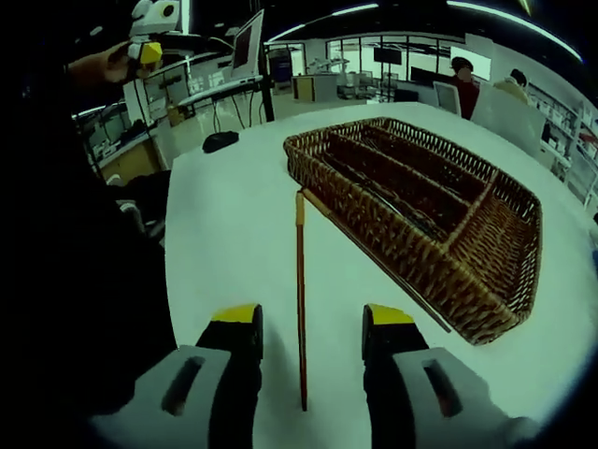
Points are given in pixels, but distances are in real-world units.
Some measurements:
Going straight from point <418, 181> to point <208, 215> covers 26.7 centimeters.
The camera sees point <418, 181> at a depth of 19.8 centimeters.
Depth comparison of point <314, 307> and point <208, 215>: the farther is point <208, 215>.
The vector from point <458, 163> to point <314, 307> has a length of 33.4 centimeters.
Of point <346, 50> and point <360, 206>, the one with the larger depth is point <346, 50>.
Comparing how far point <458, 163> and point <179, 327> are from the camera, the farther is point <458, 163>.
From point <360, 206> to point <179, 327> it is 20.3 centimeters.
